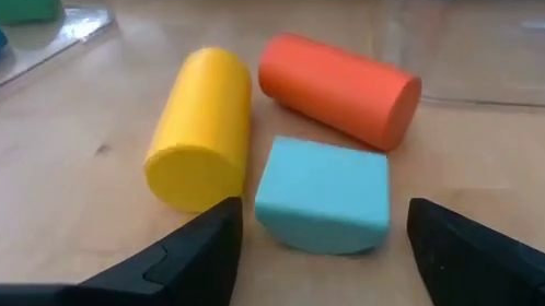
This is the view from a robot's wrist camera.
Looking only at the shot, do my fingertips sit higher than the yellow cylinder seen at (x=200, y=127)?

No

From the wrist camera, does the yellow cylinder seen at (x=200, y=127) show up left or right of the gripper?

Left

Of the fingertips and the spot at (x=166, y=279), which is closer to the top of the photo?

The fingertips

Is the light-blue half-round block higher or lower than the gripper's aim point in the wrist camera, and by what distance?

Up: 1.2 cm

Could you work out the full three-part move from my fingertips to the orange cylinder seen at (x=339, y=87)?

Right: 0.7 cm, up: 3.5 cm, forward: 3.5 cm

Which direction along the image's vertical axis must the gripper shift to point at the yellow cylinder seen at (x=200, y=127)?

Up

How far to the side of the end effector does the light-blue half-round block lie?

Left: 0.2 cm

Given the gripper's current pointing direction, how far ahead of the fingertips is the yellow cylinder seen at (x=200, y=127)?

~0.8 cm

